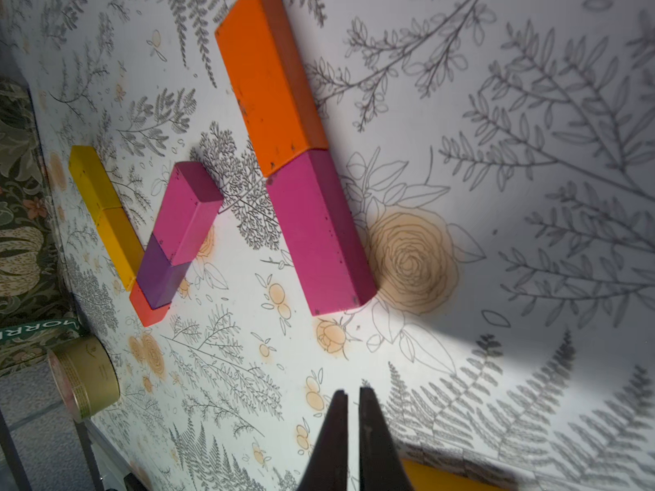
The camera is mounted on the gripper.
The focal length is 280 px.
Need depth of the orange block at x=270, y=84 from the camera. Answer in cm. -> ~10.8 centimeters
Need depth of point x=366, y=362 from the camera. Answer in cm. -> ~12.9 centimeters
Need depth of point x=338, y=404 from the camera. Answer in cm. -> ~8.5 centimeters
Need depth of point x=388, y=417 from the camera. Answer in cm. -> ~12.8 centimeters
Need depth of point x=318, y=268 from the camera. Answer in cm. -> ~11.4 centimeters
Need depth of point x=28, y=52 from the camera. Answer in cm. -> ~30.5 centimeters
